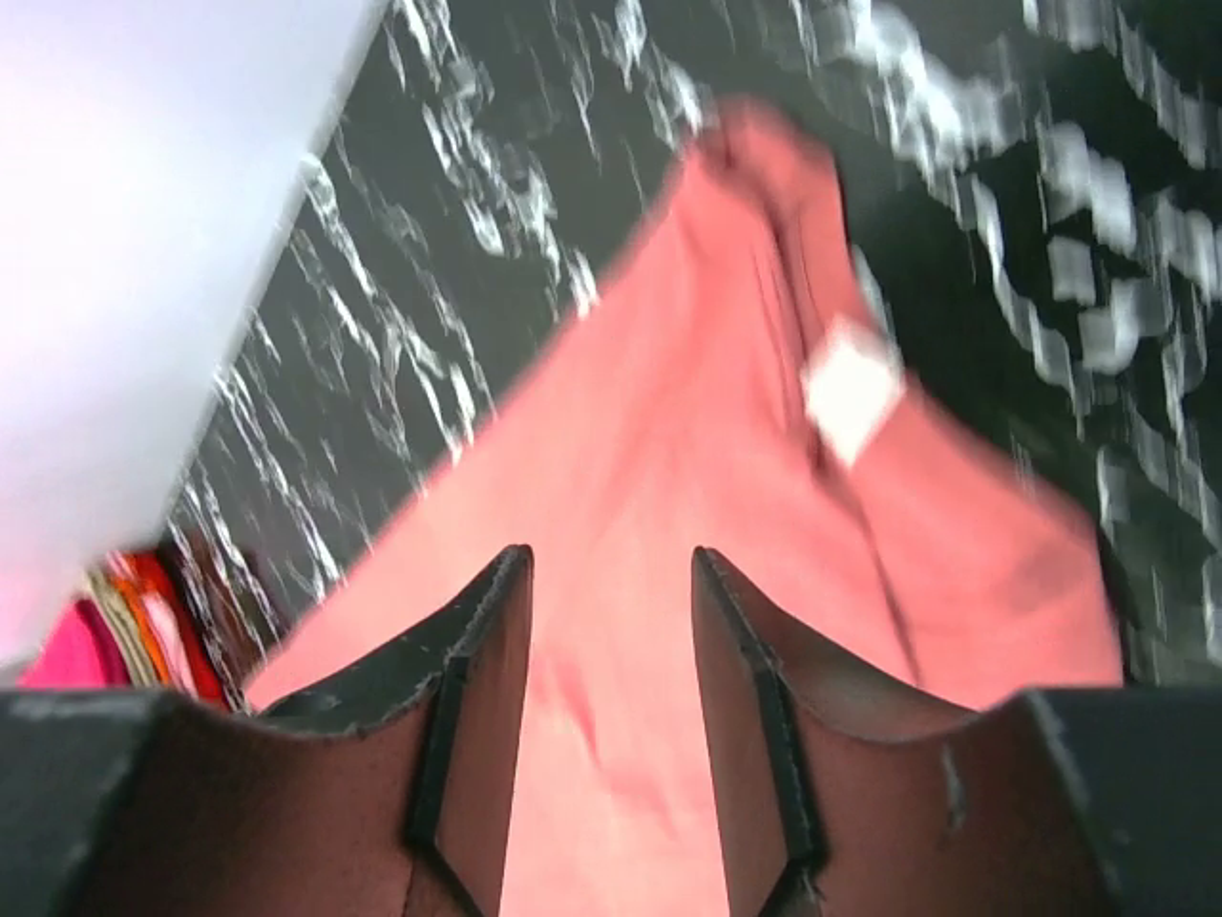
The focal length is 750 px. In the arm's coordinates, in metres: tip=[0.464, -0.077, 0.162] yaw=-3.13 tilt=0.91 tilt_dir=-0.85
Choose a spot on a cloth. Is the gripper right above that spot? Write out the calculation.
Cloth: pixel (659, 438)
Spot straight below the gripper: (884, 449)
Gap right in the image: about -0.097 m
Gap up in the image: about -0.008 m
Image right, in the arm's axes = (cos(yaw), sin(yaw)) = (cos(-3.13), sin(-3.13)) = (-1.000, -0.012)
Image up, in the arm's axes = (-sin(yaw), cos(yaw)) = (0.012, -1.000)
Move = gap right * image right + gap up * image up = -0.097 * (-1.000, -0.012) + (-0.008) * (0.012, -1.000) = (0.097, 0.009) m
Goal = tip + move = (0.464, -0.077) + (0.097, 0.009) = (0.561, -0.068) m
Length of the move = sqrt(0.097^2 + 0.009^2) = 0.097 m
Lined up (within 0.02 m)? 0.097 >= 0.02, so no
